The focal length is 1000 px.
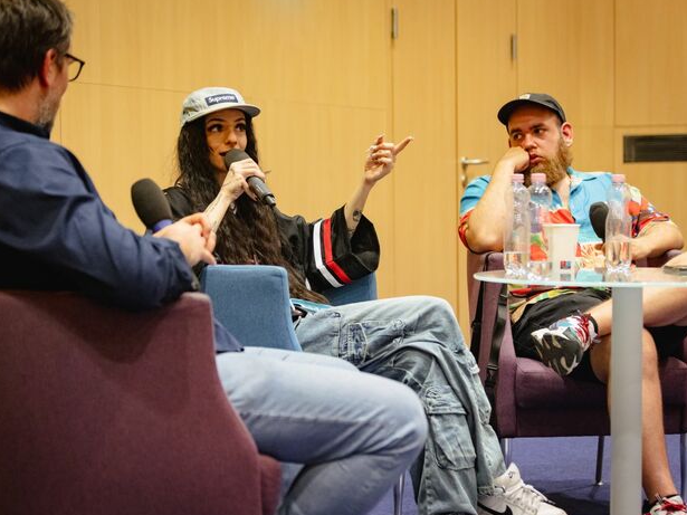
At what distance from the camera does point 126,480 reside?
1.64m

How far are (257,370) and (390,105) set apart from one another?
364 centimetres

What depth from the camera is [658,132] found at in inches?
239

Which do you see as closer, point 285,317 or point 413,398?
point 413,398

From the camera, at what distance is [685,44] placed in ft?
19.6

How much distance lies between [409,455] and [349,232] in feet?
4.45

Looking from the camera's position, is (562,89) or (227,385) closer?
(227,385)

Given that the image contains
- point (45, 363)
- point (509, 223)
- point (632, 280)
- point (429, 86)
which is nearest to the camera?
point (45, 363)

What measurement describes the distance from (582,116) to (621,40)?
509 mm

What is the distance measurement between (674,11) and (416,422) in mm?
4862

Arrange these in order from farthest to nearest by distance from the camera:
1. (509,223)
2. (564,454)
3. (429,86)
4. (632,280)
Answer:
(429,86) > (564,454) > (509,223) > (632,280)

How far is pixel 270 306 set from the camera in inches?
98.3

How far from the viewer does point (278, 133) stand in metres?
4.65

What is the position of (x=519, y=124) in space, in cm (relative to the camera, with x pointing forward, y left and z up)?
(348, -61, 46)

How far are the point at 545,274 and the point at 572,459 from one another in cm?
153

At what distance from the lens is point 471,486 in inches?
99.0

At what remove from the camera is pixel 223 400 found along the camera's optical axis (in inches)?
65.8

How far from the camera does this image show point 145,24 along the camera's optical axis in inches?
158

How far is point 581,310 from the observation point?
2.93 m

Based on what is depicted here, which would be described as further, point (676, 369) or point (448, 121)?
point (448, 121)

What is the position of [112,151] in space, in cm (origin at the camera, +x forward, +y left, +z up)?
(392, 91, 42)

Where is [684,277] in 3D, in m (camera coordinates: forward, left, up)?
(2.31, -0.78, -0.05)

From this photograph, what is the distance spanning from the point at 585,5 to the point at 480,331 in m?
3.75
